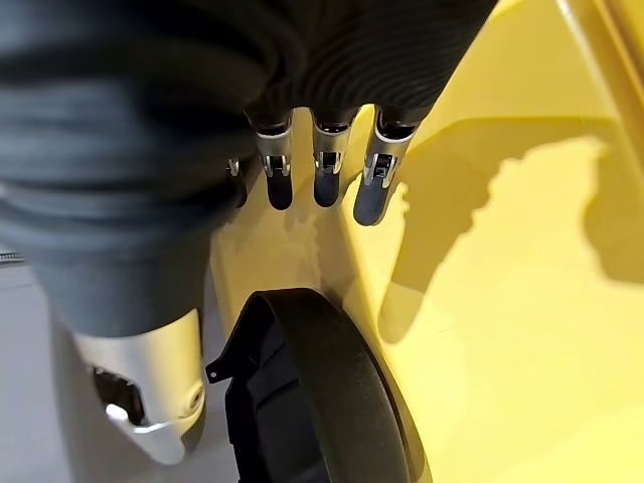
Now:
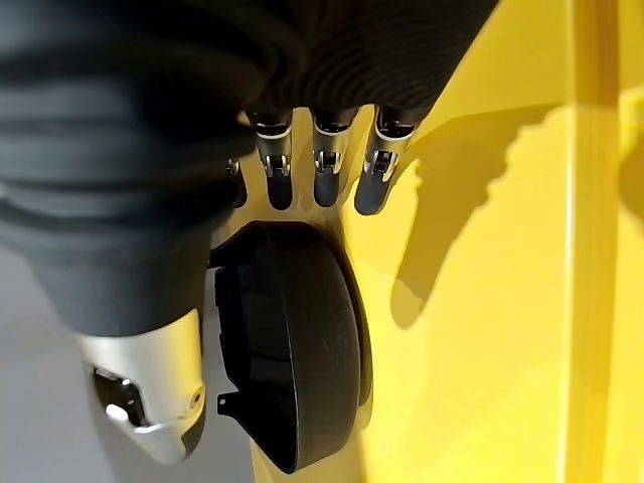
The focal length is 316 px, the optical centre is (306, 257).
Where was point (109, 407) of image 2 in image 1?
on the gripper
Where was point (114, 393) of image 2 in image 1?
on the gripper
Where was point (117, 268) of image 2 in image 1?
on the gripper
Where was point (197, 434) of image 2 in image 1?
on the gripper
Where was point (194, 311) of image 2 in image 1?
on the gripper
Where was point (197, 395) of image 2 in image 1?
on the gripper
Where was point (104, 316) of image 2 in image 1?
on the gripper
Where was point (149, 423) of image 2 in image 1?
on the gripper
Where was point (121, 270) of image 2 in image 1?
on the gripper
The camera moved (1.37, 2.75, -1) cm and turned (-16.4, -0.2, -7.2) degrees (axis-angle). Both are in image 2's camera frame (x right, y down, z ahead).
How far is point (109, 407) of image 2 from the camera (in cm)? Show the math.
Same point in image 1: it moves with the camera, so can't triangulate
Depth ≈ 7.7 cm
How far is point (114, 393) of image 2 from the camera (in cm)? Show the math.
Same point in image 1: it moves with the camera, so can't triangulate
Depth ≈ 7.5 cm
